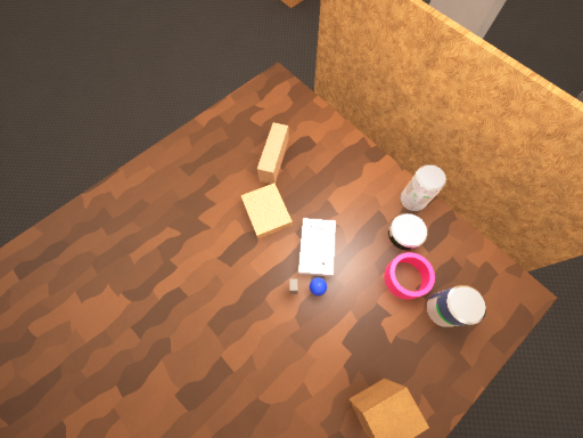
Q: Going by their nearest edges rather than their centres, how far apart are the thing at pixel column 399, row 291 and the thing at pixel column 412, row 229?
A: approximately 0.018 m
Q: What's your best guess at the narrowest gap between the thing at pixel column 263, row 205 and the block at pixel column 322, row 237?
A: approximately 0.026 m
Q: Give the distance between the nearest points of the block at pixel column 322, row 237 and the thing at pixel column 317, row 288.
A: approximately 0.009 m
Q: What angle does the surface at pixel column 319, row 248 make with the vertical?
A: approximately 90 deg
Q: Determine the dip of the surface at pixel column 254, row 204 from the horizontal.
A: approximately 0 deg
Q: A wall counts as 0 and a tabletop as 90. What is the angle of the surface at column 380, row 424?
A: approximately 90 deg
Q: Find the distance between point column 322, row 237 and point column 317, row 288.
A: approximately 0.127 m
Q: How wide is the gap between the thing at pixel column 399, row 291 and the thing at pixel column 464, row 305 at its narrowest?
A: approximately 0.017 m
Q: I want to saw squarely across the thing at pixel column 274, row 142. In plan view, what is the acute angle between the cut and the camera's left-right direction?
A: approximately 16 deg
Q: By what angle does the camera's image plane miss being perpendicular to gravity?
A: approximately 21 deg
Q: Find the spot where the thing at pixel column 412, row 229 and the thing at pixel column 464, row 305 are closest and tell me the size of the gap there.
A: approximately 0.108 m
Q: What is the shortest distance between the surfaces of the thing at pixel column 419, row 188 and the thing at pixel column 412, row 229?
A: approximately 0.022 m
